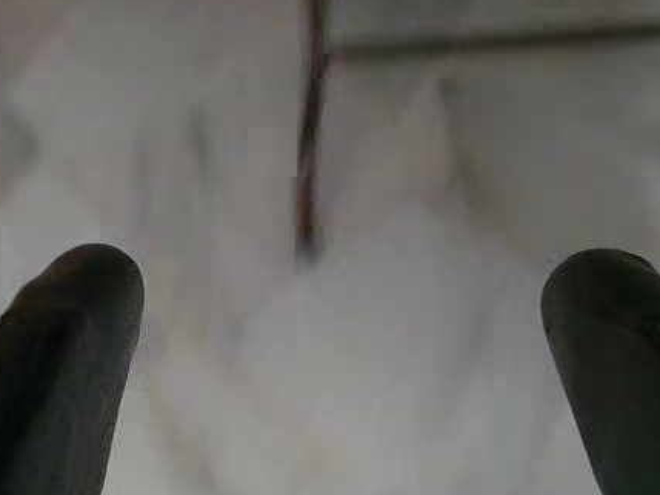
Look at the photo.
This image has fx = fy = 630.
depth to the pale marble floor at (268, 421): 65.7 cm
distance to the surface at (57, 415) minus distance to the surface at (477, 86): -72.4 cm
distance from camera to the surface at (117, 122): 81.7 cm
